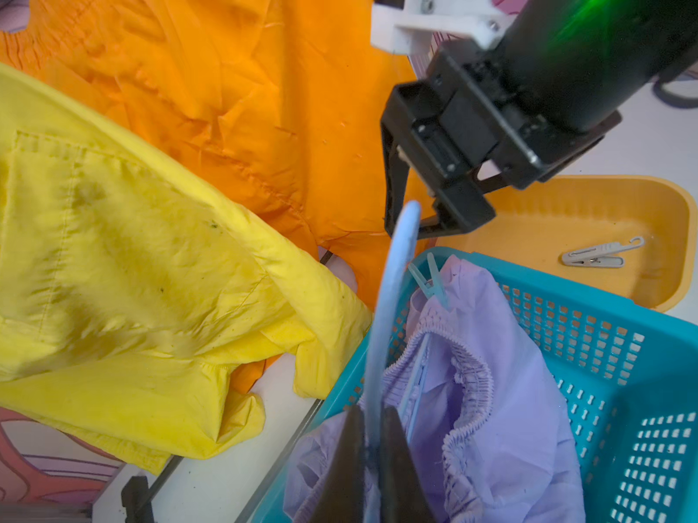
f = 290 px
- ok so pixel (73,88) and pixel (690,478), which one is further away from the camera in this shot
Use a full sentence.
- Out of pixel (73,88) and pixel (690,478), the one further from the camera is pixel (73,88).
- Quick one: depth of pixel (107,439)? No need to be exact. Tell me briefly.
- The z-distance from the camera to pixel (107,439) is 456 mm.
- I'm checking: pixel (212,132) further than 600 mm from the camera?
- No
- I'd like the distance from the camera to pixel (330,55). No need to be exact. Tell me briefly.
- The picture puts pixel (330,55) at a depth of 276 mm.
- Checking: how far is pixel (576,62) from my camera right now? No need to be exact. Tell me briefly.
- Pixel (576,62) lies at roughly 101 mm from the camera.
- What's the distance from my viewpoint to pixel (254,162)? No need to be exact. Tell me briefly.
- The distance between the lens and pixel (254,162) is 296 mm.
